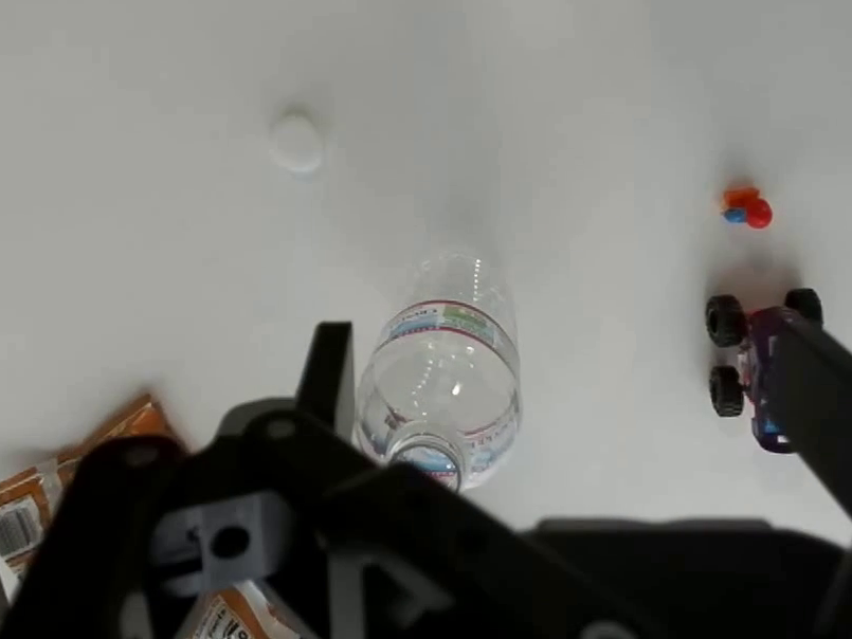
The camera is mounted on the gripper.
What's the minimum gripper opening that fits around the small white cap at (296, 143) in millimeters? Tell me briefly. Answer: Just about 29 mm.
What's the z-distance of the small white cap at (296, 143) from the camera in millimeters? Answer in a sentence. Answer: I'd estimate 417 mm.
